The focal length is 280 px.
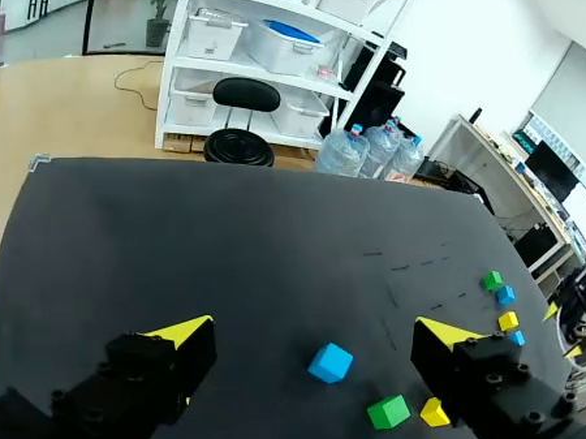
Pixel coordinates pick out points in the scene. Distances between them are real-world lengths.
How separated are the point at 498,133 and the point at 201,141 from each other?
10.893 feet

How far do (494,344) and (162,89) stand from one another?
1.591 m

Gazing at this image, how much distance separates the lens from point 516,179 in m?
1.875

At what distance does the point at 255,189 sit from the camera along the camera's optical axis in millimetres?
417

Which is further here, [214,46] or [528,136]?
[528,136]

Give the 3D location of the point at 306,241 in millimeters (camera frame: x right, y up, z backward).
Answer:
(19, -31, -384)

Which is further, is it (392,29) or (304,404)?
(392,29)

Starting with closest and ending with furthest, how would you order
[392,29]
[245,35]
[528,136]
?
[392,29] < [245,35] < [528,136]

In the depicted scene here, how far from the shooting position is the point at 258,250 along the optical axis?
343 millimetres

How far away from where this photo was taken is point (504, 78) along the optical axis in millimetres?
2007

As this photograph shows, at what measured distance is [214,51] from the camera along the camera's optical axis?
115.7 centimetres

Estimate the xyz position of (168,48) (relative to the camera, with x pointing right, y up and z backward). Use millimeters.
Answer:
(-624, 826, -1050)

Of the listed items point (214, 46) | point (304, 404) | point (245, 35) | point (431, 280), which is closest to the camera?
point (304, 404)

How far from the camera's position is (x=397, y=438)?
223mm

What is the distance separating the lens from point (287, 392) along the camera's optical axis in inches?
9.30

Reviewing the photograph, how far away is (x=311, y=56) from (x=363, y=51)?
24.91 inches

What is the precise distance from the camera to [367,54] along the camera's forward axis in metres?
1.624

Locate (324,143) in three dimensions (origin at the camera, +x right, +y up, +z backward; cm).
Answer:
(18.5, 44.7, -157.1)

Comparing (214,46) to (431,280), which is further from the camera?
(214,46)

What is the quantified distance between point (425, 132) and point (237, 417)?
293.9 centimetres

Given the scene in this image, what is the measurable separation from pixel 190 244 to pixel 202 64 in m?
1.227

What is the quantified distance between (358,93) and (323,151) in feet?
1.462

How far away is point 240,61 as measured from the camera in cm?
126.7
